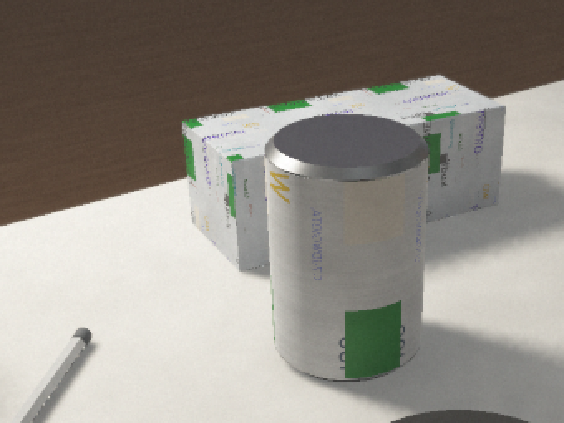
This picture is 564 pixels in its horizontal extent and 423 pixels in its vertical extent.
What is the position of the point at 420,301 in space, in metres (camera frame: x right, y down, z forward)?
(0.066, 0.043, 0.442)

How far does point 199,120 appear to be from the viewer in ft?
1.875

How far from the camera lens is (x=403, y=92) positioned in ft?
2.005

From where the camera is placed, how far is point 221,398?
0.432 m

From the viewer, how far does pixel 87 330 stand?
1.565 feet

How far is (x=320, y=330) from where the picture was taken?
42.6cm

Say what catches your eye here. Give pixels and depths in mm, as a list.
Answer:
- can (347, 244): 403 mm

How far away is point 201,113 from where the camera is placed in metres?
2.675

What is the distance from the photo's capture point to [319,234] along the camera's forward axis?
405 mm

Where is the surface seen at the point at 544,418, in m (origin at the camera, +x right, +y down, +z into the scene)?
(0.118, 0.093, 0.406)

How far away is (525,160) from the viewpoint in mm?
680
